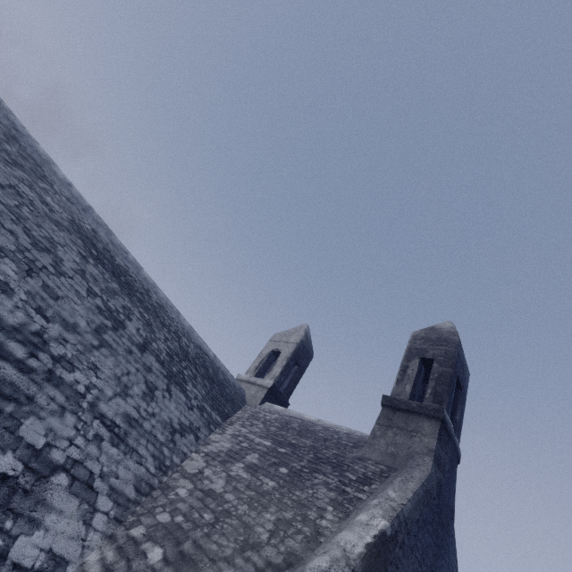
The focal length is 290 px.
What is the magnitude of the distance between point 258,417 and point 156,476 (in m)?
3.94

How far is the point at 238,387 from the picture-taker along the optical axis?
9.83m

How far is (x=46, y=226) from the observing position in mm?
5352

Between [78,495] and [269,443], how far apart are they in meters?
3.78

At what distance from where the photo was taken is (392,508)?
4.01 metres

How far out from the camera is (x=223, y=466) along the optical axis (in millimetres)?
5238

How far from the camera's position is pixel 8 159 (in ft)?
17.9

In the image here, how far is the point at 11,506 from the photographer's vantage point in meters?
2.78

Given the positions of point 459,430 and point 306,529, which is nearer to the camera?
point 306,529

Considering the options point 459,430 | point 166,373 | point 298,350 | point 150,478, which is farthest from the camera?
point 298,350

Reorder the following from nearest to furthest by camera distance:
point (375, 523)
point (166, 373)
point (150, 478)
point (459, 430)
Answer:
point (375, 523), point (150, 478), point (166, 373), point (459, 430)

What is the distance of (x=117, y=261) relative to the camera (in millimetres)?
7070

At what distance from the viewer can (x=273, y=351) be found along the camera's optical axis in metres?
11.8

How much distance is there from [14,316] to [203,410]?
4377 millimetres

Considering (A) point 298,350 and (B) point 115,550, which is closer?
(B) point 115,550

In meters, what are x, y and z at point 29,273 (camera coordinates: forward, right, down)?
(4.36, -3.92, -0.18)

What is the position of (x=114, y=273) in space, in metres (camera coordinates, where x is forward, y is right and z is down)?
(6.68, -4.00, -0.30)

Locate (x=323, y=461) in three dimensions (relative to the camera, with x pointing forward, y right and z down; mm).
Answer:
(5641, 732, 3464)

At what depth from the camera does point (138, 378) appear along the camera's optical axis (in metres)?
5.38

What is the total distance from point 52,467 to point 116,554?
3.97 feet

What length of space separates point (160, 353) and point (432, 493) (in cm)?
600

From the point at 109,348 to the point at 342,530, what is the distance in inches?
181

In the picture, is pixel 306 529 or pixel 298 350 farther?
pixel 298 350
